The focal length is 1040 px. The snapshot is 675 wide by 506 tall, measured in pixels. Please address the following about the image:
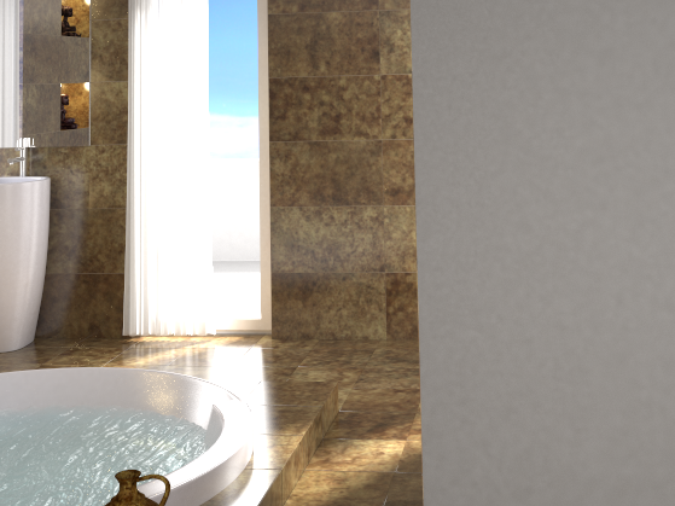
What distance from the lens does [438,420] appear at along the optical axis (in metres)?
2.00

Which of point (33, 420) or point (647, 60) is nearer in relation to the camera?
point (647, 60)

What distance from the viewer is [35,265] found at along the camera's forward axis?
236 inches

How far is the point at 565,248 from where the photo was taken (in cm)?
191

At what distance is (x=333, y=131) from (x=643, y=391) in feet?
13.3

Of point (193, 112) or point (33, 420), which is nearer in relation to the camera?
point (33, 420)

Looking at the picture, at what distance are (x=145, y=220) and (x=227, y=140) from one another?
15076 mm

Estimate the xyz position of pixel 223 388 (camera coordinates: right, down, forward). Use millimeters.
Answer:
(-443, 507, 4449)

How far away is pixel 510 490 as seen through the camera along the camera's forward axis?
2.00m

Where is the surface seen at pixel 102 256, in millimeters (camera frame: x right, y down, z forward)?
(-1324, 1, 6196)

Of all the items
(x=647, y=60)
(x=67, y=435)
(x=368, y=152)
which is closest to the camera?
(x=647, y=60)

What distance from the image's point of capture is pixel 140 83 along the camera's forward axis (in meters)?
5.96

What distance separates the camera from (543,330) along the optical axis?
194cm

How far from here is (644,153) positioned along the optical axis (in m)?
1.85

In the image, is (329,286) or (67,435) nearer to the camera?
(67,435)

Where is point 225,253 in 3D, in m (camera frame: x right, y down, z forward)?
(-0.90, -0.02, 8.77)

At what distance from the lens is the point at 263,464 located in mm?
3871

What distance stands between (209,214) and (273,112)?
0.67 metres

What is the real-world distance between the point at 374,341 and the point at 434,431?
12.9 feet

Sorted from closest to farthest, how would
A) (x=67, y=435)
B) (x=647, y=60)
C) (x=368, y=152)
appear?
(x=647, y=60) < (x=67, y=435) < (x=368, y=152)

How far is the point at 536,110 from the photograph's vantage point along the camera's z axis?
1.88 m

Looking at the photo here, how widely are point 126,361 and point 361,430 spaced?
5.54 ft

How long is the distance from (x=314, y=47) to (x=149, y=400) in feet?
6.93
